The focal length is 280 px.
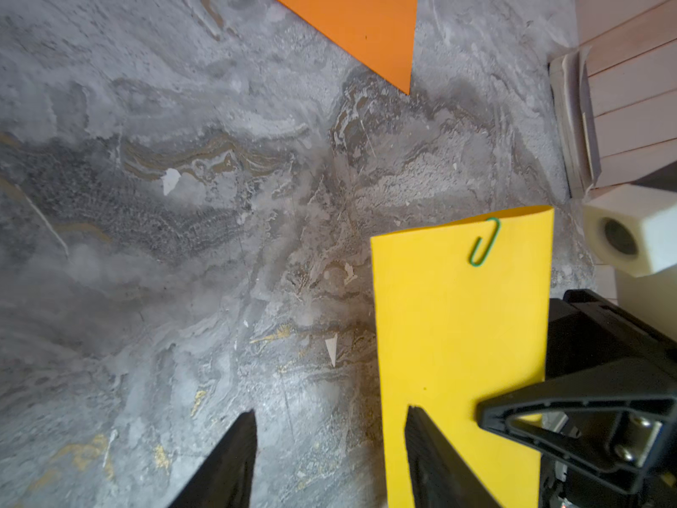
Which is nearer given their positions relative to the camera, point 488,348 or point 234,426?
point 234,426

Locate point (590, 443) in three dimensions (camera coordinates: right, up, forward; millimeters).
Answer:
(131, -92, 149)

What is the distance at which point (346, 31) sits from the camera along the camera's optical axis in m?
0.20

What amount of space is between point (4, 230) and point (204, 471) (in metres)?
0.12

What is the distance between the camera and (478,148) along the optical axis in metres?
0.29

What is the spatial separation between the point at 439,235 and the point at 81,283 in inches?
6.17

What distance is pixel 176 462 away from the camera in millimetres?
135

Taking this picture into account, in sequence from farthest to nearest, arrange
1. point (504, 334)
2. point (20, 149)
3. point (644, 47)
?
point (644, 47) → point (504, 334) → point (20, 149)

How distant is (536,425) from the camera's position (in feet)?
0.51

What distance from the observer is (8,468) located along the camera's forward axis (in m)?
0.10

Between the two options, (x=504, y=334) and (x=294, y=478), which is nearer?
(x=504, y=334)

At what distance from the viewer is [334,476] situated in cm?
18.6

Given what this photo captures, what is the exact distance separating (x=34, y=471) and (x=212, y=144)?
5.92 inches

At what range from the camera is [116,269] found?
0.12m

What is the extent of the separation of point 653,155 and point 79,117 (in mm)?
717

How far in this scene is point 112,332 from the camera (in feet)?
0.41

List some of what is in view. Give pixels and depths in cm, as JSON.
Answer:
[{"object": "green paperclip", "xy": [484, 241], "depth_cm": 13.3}]

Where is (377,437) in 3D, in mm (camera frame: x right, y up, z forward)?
(28, -126, 207)
